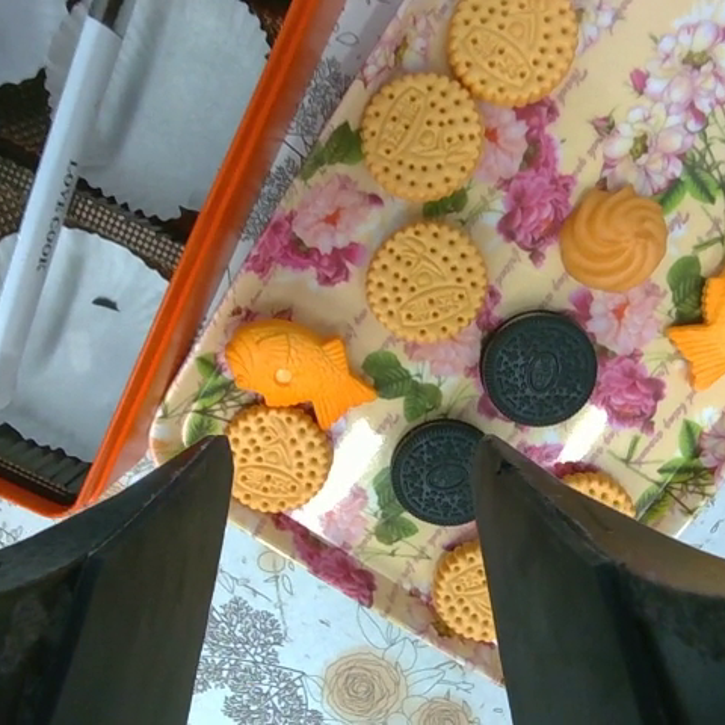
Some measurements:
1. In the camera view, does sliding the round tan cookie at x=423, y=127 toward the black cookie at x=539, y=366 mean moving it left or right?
right
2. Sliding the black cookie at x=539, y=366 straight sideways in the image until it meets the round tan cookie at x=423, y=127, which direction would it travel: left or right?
left
